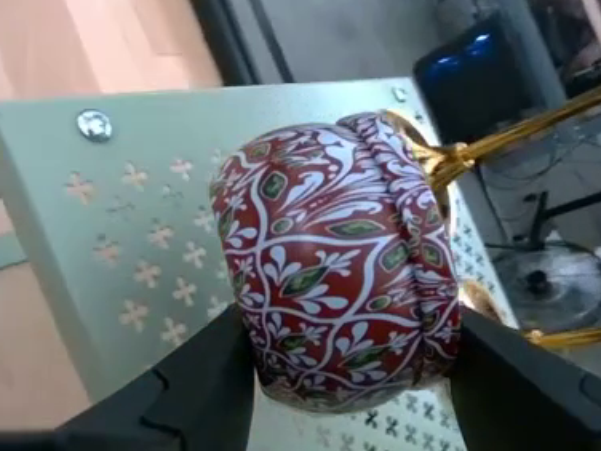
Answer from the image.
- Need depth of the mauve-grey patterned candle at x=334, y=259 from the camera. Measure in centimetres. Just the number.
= 8.4
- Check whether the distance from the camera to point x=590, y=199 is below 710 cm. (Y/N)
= Y
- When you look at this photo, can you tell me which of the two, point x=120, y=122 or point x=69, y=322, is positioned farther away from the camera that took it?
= point x=120, y=122
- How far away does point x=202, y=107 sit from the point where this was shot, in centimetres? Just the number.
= 16.2
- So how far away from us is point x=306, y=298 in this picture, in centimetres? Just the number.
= 8.5
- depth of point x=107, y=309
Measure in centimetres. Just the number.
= 11.8
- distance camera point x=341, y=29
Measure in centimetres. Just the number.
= 231.6
